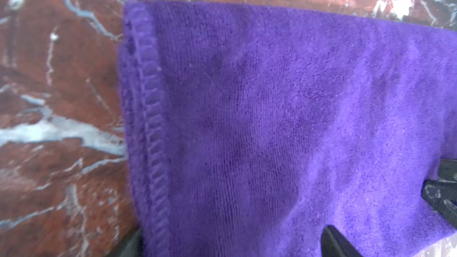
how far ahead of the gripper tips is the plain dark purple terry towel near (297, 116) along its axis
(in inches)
1.5

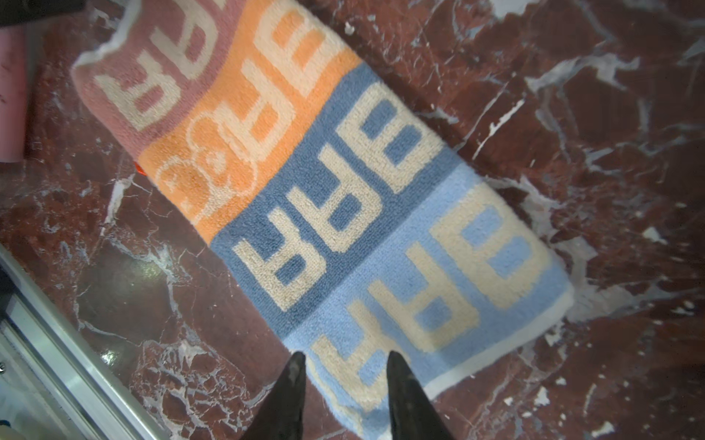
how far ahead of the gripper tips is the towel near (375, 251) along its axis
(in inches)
1.6

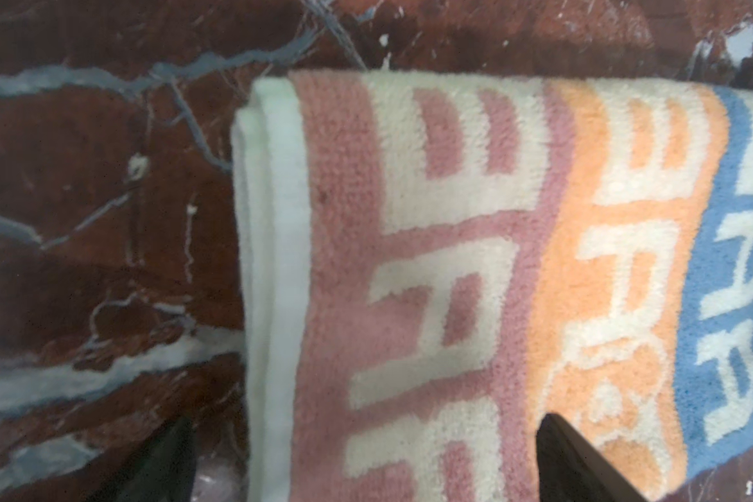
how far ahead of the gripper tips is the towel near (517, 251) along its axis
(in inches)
0.9

